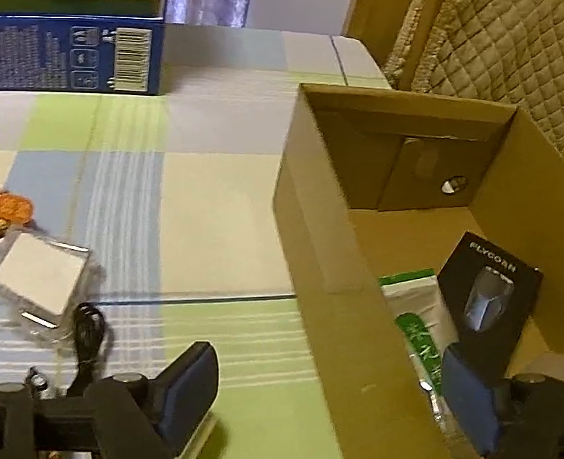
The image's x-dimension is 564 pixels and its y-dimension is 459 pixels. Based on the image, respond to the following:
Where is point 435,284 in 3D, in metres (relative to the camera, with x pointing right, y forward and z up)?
(0.108, 0.372, -0.039)

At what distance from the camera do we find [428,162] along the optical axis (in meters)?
0.478

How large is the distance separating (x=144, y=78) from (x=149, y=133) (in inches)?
2.87

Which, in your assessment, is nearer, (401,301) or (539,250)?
(401,301)

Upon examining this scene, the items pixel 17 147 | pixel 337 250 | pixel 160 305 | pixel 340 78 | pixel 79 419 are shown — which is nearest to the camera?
pixel 79 419

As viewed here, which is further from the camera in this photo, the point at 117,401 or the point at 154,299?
the point at 154,299

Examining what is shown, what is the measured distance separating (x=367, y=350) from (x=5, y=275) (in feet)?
0.801

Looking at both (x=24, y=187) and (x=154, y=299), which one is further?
(x=24, y=187)

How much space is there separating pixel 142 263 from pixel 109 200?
7.7cm

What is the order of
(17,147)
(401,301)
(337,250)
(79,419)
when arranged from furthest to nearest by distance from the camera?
1. (17,147)
2. (401,301)
3. (337,250)
4. (79,419)

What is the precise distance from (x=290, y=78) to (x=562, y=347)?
1.468ft

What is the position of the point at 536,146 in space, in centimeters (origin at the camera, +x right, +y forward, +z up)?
(22.2, 43.6, 7.3)

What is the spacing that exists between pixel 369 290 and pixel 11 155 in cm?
37.5

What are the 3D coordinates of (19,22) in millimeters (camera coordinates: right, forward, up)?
(-274, 484, 209)

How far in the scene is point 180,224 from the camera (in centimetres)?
45.9

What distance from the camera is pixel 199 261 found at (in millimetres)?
434

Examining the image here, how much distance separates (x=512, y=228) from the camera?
0.474 m

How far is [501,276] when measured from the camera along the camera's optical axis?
41.4cm

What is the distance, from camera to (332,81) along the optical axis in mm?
678

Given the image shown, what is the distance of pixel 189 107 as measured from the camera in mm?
576

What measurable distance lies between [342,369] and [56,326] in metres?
0.191

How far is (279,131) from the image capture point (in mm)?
577

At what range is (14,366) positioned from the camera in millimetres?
336
